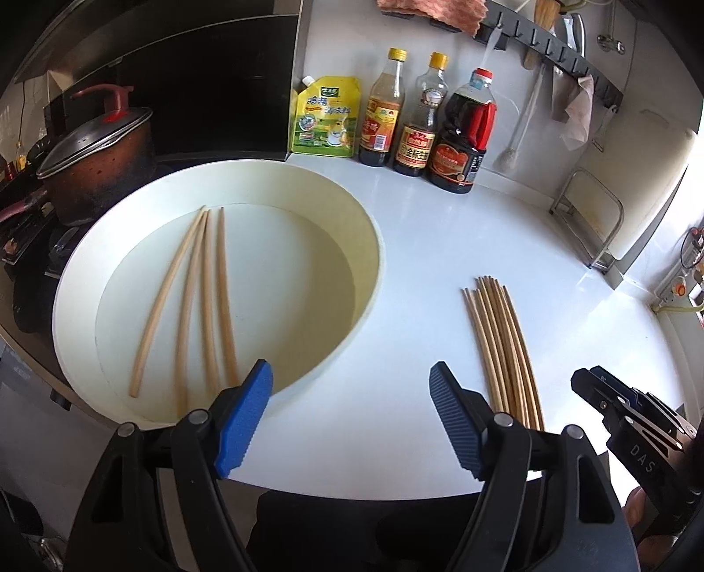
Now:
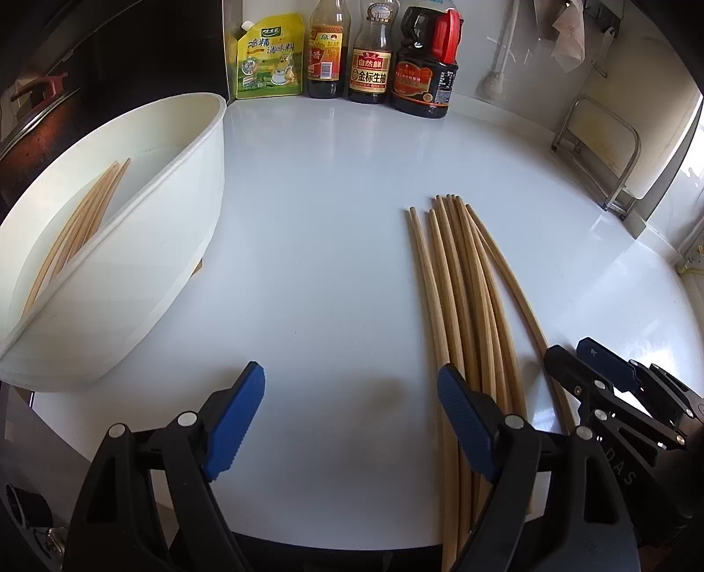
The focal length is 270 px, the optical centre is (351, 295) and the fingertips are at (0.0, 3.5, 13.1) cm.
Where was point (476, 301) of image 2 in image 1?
[509, 355]
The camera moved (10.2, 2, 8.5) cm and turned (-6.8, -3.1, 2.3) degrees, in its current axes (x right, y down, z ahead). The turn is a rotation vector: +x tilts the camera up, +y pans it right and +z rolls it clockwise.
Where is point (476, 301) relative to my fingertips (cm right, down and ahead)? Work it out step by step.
In image 1: (509, 355)
Lens distortion: too large to triangulate
Depth by eye ≈ 15.1 cm
Right of the camera ≈ 7.6 cm
Down from the camera ≈ 0.4 cm
From the fingertips = (right, down, depth) - fingertips = (7.6, 0.4, 15.1) - (0.0, 3.5, 13.1) = (7.6, -3.1, 2.0) cm
Between the fingers? no
